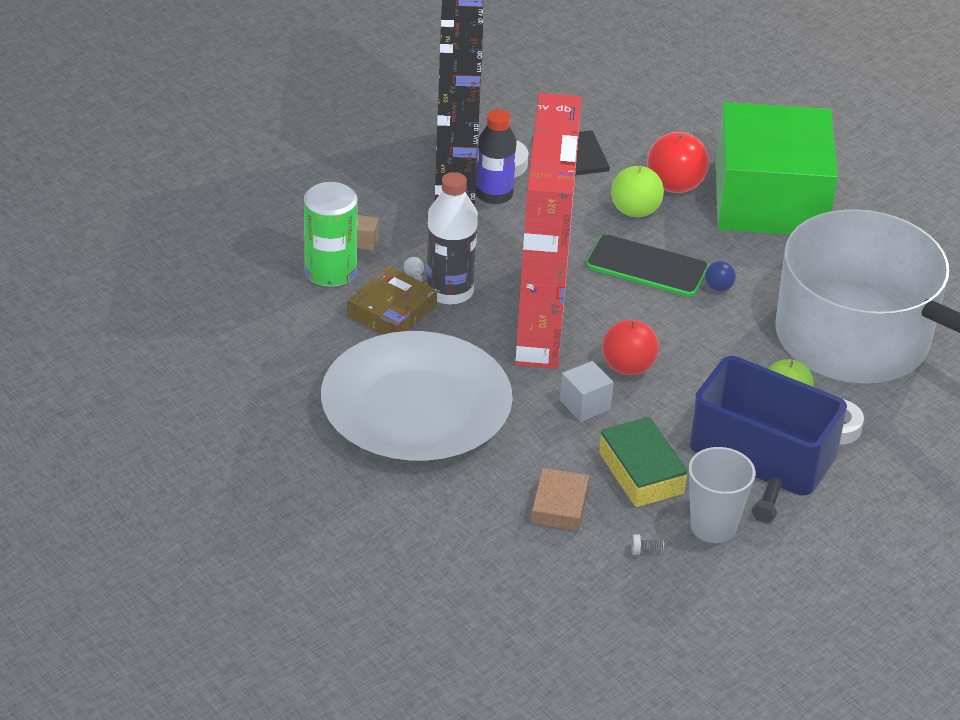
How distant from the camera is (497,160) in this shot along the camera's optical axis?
304.8cm

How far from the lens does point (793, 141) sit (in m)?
3.059

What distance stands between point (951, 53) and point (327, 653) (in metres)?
1.453

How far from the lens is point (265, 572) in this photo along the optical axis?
8.485 ft

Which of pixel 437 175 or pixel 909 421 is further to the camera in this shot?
pixel 437 175

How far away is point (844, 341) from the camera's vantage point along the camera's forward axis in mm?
2820

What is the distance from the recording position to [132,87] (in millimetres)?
3260

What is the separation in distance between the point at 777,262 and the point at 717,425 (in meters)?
0.390

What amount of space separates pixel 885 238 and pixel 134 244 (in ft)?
3.128

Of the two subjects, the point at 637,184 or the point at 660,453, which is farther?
the point at 637,184

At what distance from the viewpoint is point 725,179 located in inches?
118.85

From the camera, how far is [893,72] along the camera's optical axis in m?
3.363

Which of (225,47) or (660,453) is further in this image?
(225,47)

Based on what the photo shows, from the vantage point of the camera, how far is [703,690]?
248.5 cm

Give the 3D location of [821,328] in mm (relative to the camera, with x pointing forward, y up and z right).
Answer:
(2824, 38, 411)

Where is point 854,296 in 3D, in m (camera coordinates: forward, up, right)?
(2.978, 0.081, 0.475)

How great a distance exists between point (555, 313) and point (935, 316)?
452 mm
